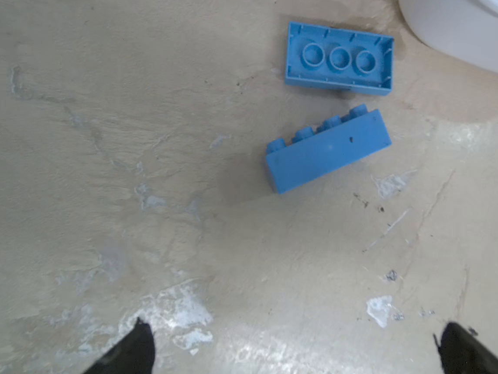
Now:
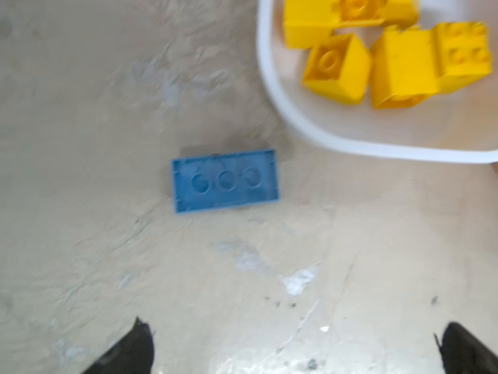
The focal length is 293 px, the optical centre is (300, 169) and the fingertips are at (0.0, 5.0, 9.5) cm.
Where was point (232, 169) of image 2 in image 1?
[347, 48]
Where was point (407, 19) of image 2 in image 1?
out of view
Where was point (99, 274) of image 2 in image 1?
[192, 128]
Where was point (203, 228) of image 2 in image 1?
[302, 108]
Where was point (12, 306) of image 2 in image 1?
[101, 138]
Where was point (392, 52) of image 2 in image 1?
out of view
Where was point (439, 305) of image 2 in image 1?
out of view
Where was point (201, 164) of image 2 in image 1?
[318, 34]
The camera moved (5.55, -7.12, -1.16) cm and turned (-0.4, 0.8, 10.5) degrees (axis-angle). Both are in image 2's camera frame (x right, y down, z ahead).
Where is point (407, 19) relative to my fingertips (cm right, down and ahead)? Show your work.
Match in image 1: out of view, so can't triangulate
Estimated depth: about 20.4 cm
Right of the camera: about 7.5 cm
Down from the camera: about -9.8 cm
From the fingertips = (right, down, depth) - fingertips = (7.5, -9.8, 20.4) - (0.0, 5.0, 9.5) = (7.5, -14.8, 10.9) cm
Would closing now pinch that exact spot? no
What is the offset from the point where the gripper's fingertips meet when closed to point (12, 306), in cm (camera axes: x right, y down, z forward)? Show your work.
Match in image 1: (101, 138)
Lens distortion: small, but non-square pixels can throw off triangulation
Estimated depth: about 17.1 cm
Right of the camera: about -16.8 cm
Down from the camera: about 7.5 cm
From the fingertips = (right, down, depth) - fingertips = (-16.8, 7.5, 17.1) - (0.0, 5.0, 9.5) = (-16.8, 2.5, 7.6) cm
Would closing now pinch that exact spot? no
